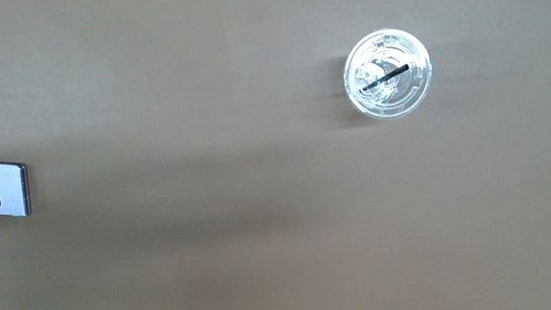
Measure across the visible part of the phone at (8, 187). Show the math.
Real size ≈ 8.9 cm
Endpoints: (8, 162), (8, 216)
Apparent size = 216 - 162 = 54 px
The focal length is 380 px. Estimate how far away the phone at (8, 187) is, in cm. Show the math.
Distance from the camera = focal length × real size / apparent size = 380 × 8.9 / 54 = 62.6 cm
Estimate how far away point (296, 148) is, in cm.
58.5
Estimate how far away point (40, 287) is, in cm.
66.3
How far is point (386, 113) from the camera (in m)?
0.437
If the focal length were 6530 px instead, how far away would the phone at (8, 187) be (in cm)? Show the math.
Distance from the camera = focal length × real size / apparent size = 6530 × 8.9 / 54 = 1076.2 cm
